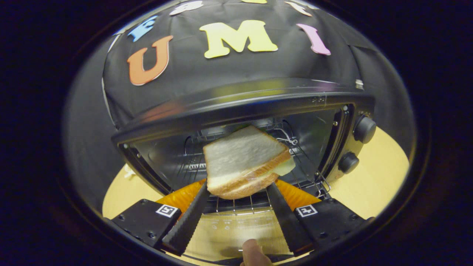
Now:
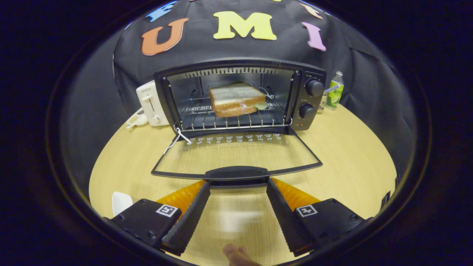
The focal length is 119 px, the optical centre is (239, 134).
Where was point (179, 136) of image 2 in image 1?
hidden
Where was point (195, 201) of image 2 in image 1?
on the gripper
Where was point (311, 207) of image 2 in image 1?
on the gripper
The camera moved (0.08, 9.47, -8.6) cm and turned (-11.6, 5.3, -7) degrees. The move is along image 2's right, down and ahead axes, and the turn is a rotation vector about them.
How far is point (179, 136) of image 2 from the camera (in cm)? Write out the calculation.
Match in image 1: hidden, so can't triangulate
Depth by eye ≈ 26.2 cm
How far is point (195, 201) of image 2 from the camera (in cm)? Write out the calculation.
Match in image 1: it moves with the camera, so can't triangulate
Depth by eye ≈ 8.8 cm
